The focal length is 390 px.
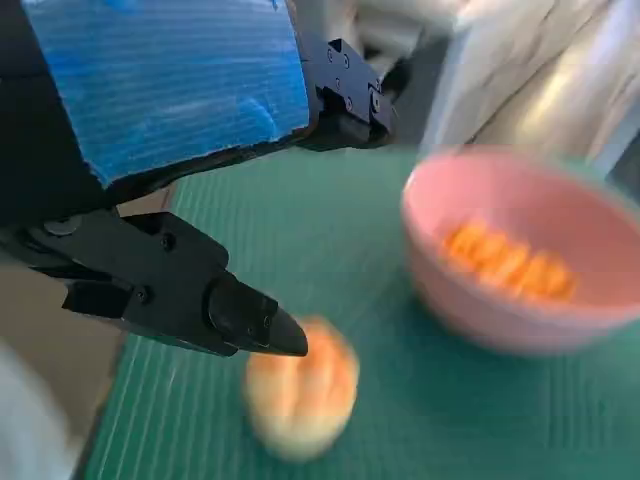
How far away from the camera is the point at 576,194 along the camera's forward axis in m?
0.346

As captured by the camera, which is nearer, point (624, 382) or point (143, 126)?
point (143, 126)

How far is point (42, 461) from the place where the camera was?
225mm

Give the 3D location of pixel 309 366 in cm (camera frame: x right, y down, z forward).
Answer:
(-0.6, 7.5, 23.8)

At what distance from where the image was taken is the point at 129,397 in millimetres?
260

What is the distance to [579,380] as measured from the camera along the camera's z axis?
0.312m

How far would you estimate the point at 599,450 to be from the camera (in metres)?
0.271

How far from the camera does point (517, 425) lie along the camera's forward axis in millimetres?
278

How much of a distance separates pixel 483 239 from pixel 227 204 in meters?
0.260

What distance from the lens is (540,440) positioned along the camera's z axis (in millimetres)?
272

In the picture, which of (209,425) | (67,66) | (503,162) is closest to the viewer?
(67,66)

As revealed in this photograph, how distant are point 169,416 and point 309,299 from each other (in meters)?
0.141

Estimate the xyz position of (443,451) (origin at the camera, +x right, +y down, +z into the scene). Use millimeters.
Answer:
(83, 139, 258)

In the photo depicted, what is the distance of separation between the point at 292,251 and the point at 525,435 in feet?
0.789

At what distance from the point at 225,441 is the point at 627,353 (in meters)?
0.342

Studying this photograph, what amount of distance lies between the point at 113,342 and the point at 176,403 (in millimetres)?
70

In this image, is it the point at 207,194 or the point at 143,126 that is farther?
the point at 207,194

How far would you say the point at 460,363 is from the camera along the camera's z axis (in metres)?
0.311

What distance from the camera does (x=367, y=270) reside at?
1.234 feet

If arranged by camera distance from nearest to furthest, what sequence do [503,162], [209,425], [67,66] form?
[67,66], [209,425], [503,162]

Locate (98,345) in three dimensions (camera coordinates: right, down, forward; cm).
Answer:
(-16.0, 7.5, 28.3)

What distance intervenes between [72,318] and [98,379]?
60 mm

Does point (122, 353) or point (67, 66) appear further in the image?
point (122, 353)
